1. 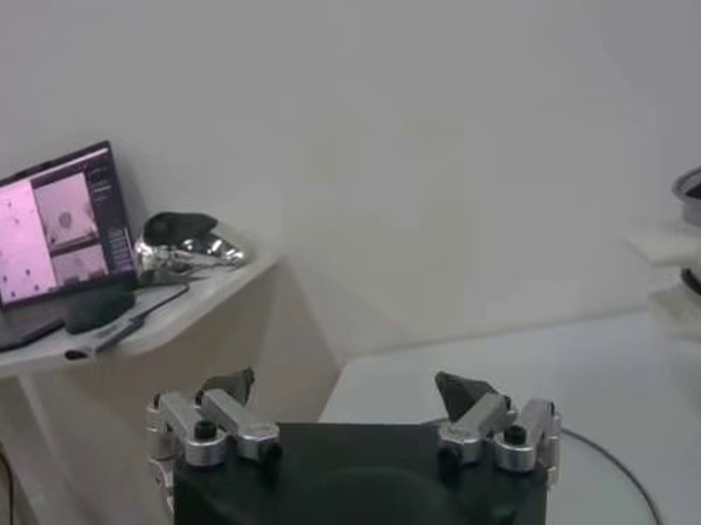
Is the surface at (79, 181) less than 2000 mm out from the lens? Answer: Yes.
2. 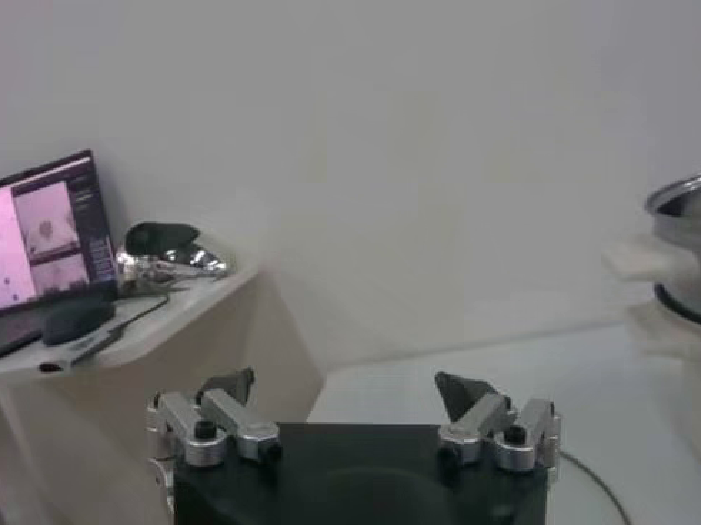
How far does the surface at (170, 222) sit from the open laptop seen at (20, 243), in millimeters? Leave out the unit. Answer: 302
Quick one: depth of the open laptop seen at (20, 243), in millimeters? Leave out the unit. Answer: 837
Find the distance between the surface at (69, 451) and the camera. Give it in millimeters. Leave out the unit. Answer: 981
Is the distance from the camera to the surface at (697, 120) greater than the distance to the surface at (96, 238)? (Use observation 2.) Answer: No.
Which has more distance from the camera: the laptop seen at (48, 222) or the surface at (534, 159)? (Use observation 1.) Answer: laptop seen at (48, 222)
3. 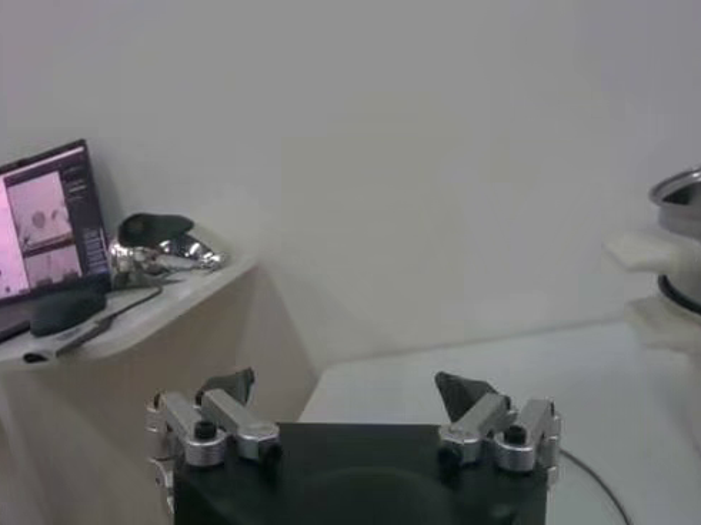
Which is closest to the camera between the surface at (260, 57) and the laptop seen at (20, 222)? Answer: surface at (260, 57)
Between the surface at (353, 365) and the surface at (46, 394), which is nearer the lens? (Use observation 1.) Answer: surface at (353, 365)
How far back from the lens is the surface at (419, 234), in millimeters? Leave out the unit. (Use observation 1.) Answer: 729
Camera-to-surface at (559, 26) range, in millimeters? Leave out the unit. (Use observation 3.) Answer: 611
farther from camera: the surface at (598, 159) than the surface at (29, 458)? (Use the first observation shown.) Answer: No.
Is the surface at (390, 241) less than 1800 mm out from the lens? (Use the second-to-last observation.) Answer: Yes.
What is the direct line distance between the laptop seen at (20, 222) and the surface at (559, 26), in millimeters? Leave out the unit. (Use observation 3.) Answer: 920
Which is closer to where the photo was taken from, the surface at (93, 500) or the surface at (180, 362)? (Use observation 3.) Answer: surface at (180, 362)
